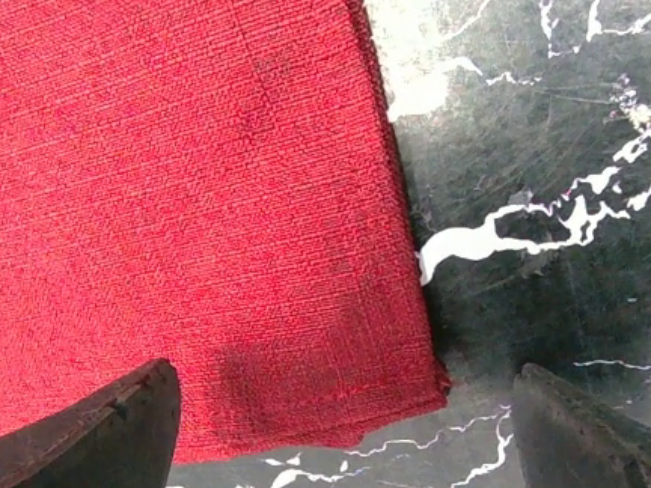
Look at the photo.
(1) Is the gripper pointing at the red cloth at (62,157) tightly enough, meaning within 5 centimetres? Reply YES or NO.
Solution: NO
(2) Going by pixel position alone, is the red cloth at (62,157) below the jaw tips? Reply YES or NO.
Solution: NO
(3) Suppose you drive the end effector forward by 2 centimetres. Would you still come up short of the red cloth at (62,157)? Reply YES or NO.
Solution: YES
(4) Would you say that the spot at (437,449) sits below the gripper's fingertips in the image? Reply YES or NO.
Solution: YES
